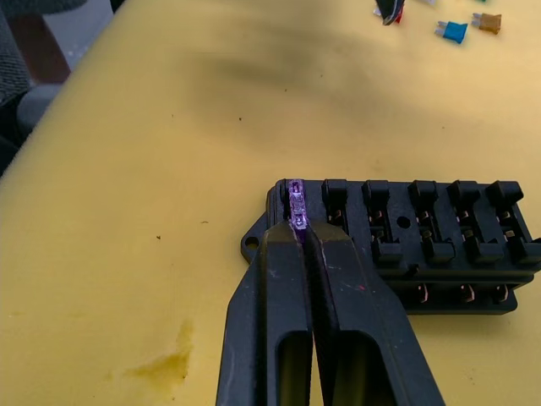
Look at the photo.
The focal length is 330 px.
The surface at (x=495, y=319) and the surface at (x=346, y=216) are 73 mm apart.
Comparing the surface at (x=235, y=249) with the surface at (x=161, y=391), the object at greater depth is the surface at (x=235, y=249).
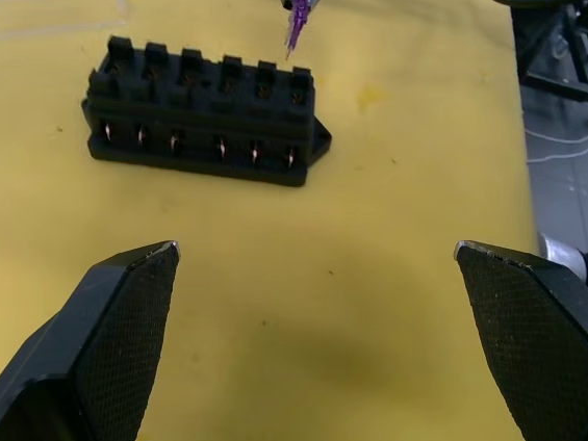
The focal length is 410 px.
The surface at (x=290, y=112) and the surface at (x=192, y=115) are 41 mm apart.
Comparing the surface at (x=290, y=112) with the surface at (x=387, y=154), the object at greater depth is the surface at (x=387, y=154).
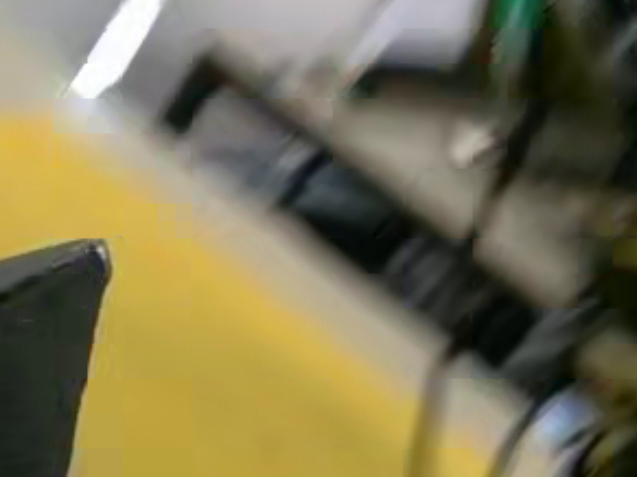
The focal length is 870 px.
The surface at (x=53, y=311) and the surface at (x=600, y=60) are 135 mm apart.
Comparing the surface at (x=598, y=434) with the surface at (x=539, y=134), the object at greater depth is the surface at (x=598, y=434).
